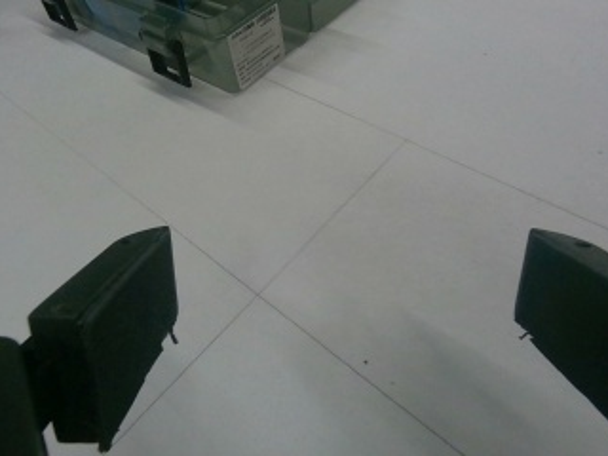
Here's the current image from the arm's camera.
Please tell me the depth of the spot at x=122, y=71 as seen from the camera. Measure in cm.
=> About 23.9 cm.
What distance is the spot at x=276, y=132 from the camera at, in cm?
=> 19.4 cm.
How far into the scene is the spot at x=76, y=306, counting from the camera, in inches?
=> It's 2.4 in away.
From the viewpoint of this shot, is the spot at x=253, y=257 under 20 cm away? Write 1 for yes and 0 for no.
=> 1
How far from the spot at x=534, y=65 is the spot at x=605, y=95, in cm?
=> It's about 3.4 cm.
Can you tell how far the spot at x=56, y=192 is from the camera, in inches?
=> Looks like 7.4 in.
